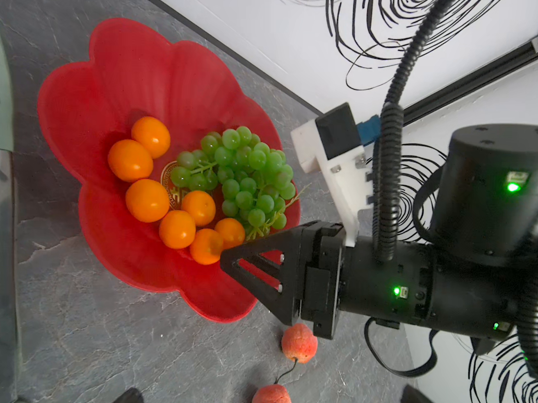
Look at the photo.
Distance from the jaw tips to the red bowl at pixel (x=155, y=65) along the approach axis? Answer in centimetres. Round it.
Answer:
23
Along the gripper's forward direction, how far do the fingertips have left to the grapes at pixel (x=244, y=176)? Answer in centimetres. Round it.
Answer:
24
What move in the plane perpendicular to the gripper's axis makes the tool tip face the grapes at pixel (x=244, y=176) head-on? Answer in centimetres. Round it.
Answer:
left 3 / up 1
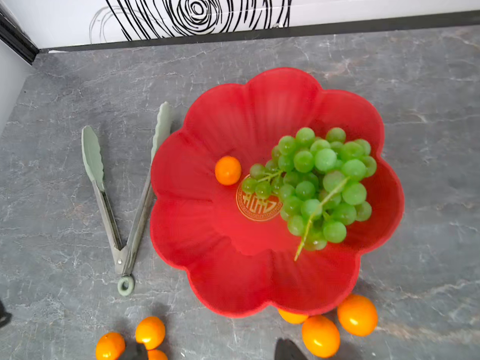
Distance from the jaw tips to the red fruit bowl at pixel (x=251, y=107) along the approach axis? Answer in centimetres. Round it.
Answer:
27
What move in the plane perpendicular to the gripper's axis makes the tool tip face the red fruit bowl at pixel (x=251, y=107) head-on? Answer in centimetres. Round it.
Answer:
right 6 / up 5
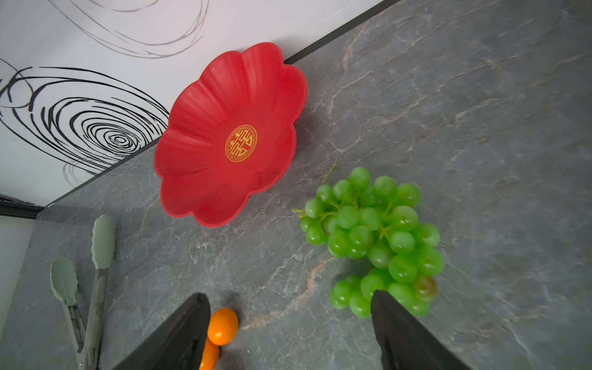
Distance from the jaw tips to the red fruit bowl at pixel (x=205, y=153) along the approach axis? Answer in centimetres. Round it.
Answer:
27
